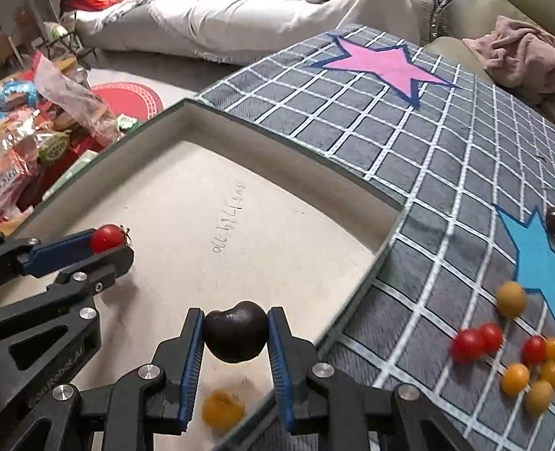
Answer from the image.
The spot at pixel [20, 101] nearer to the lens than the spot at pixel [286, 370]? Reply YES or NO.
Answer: NO
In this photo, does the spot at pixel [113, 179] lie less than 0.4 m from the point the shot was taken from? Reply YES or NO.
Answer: YES
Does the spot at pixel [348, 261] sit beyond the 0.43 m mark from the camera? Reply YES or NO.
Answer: NO
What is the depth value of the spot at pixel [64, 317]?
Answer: ~0.082 m
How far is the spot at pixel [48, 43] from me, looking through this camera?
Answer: ~1.354 m
